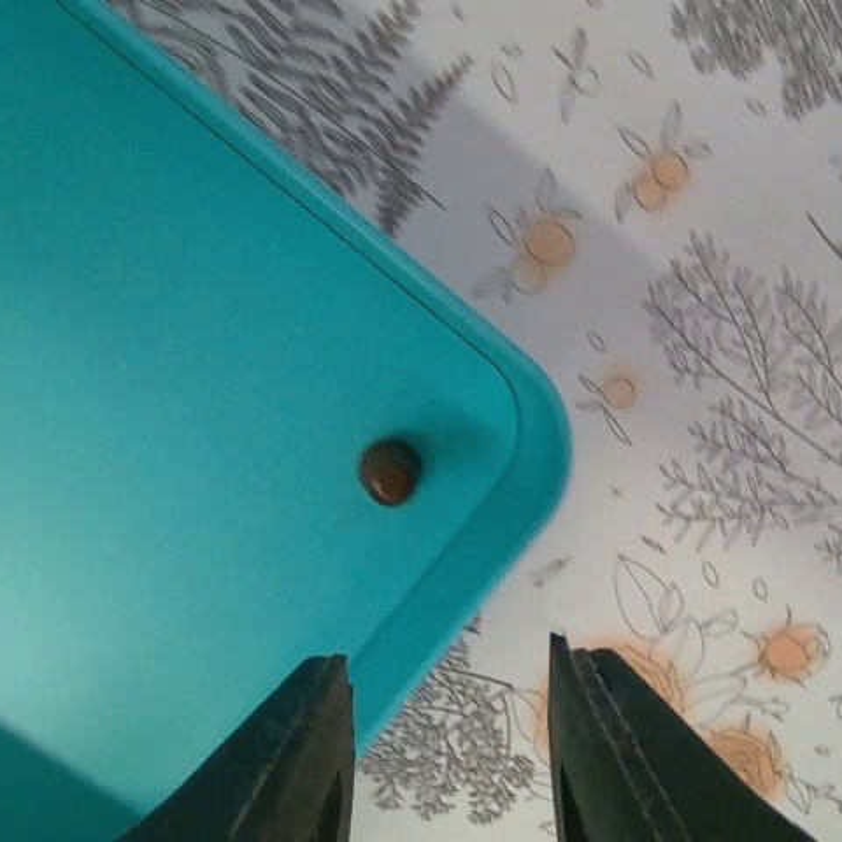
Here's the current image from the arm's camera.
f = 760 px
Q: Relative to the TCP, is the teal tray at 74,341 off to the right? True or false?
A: false
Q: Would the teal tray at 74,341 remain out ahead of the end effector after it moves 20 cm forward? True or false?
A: false
